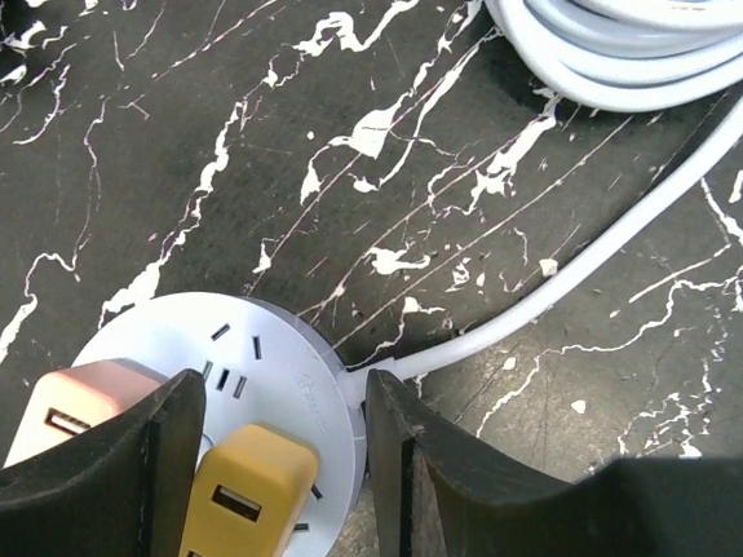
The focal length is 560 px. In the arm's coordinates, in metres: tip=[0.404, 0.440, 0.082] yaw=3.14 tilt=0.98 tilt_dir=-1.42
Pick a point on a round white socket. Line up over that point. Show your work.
Round white socket: pixel (270, 367)
Spot straight below the gripper: (304, 379)
Offset right in the picture ≈ -0.011 m
Offset up in the picture ≈ 0.004 m
Picture right, in the arm's axes = (cos(yaw), sin(yaw)) = (cos(3.14), sin(3.14)) = (-1.000, 0.002)
Picture up, in the arm's axes = (-sin(yaw), cos(yaw)) = (-0.002, -1.000)
Move = offset right × picture right + offset up × picture up = -0.011 × (-1.000, 0.002) + 0.004 × (-0.002, -1.000) = (0.011, -0.004) m
Target = tip + move = (0.404, 0.440) + (0.011, -0.004) = (0.415, 0.436) m
Distance to move = √(0.011² + (-0.004)²) = 0.012 m
Lined up already (within 0.02 m)? 0.012 < 0.02, so yes
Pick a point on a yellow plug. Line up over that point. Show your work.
Yellow plug: pixel (259, 471)
Spot straight below the gripper: (304, 379)
Offset right in the picture ≈ -0.005 m
Offset up in the picture ≈ -0.022 m
Picture right, in the arm's axes = (cos(yaw), sin(yaw)) = (cos(3.14), sin(3.14)) = (-1.000, 0.002)
Picture up, in the arm's axes = (-sin(yaw), cos(yaw)) = (-0.002, -1.000)
Move = offset right × picture right + offset up × picture up = -0.005 × (-1.000, 0.002) + (-0.022) × (-0.002, -1.000) = (0.005, 0.022) m
Target = tip + move = (0.404, 0.440) + (0.005, 0.022) = (0.409, 0.462) m
Distance to move = √(0.005² + 0.022²) = 0.023 m
Lined up already (within 0.02 m)? 0.023 ≥ 0.02, so no
